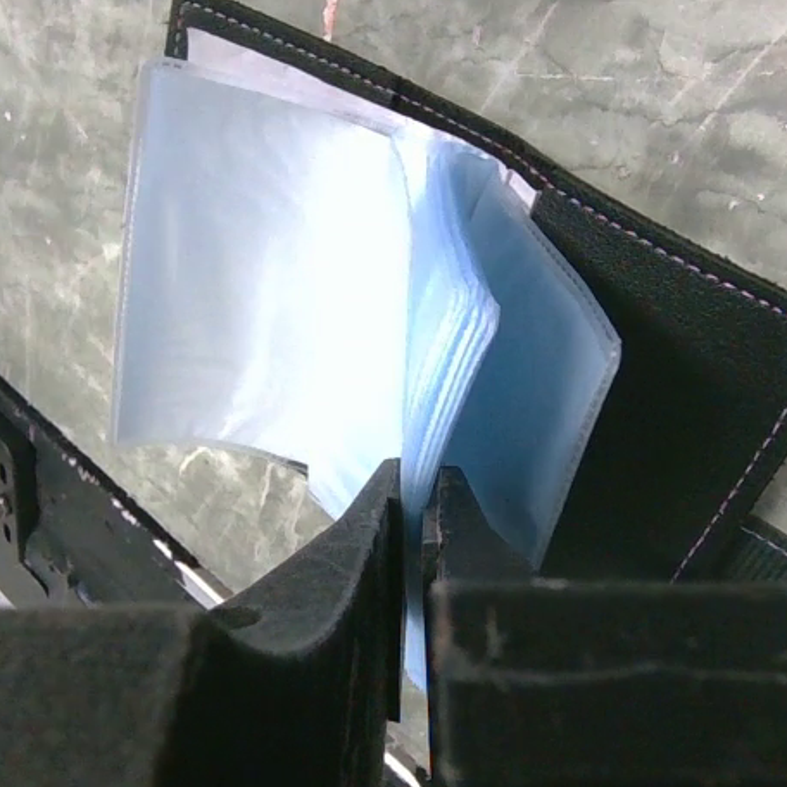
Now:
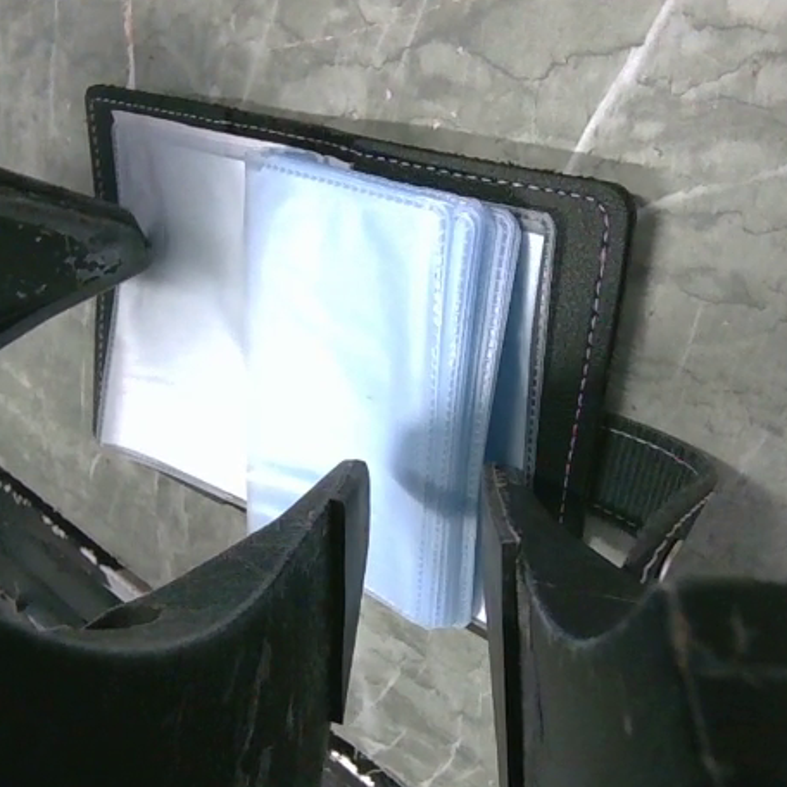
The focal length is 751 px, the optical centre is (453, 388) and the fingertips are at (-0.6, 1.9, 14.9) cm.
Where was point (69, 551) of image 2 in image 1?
[139, 539]
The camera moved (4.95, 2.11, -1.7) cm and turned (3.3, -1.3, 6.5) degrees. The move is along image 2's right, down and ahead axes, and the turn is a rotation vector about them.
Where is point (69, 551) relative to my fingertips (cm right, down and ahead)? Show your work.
In image 1: (139, 539)
Lens distortion: small
Without the rotation = (139, 539) rotated by (-3.3, 1.3, -6.5) degrees = (176, 617)
Disparity in x = 176 - 69 = 107 px
Pixels from centre = 176 - 453 = -277 px
Depth = (focal length * move right - pixels from centre * move ahead) / disparity = (751 * 4.95 - (-277) * (-1.7)) / 107 = (3717.45 - 470.9) / 107 = 3246.55 / 107 = 30.3 cm
Right of the camera: about -15.6 cm
Down from the camera: about 6.7 cm
From the fingertips = (right, down, depth) - fingertips = (-15.6, 6.7, 30.3) - (-0.6, 1.9, 14.9) = (-15.0, 4.8, 15.4) cm
Between the fingers? no
